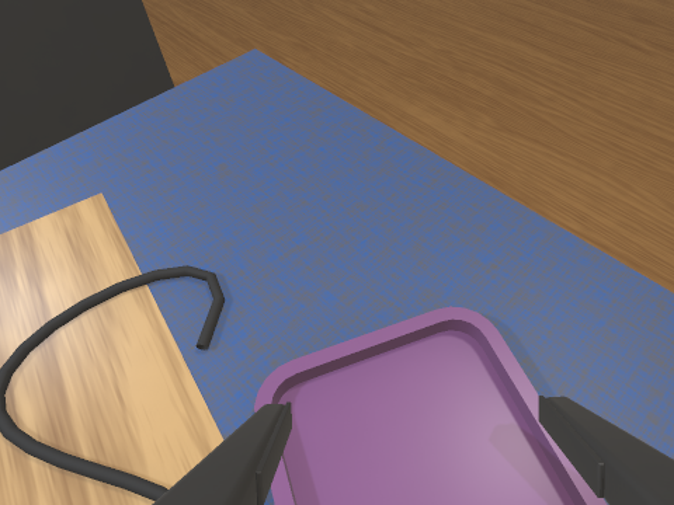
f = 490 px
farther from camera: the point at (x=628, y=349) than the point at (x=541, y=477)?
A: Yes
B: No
A: Yes
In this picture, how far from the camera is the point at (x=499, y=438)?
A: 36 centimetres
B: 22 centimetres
B: 22 centimetres
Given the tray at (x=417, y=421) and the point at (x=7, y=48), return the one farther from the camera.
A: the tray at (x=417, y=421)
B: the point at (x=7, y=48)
B: the point at (x=7, y=48)
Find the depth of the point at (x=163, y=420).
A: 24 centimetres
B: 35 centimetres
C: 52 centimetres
A: 24 centimetres
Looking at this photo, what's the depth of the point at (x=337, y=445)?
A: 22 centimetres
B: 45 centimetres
A: 22 centimetres
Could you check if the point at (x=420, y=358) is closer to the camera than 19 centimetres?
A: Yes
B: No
B: No
